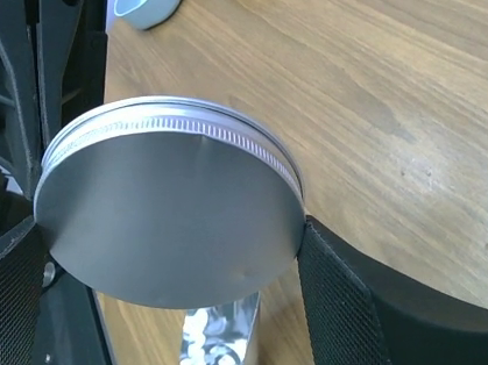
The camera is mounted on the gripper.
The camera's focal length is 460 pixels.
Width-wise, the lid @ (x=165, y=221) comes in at 0.08 m.
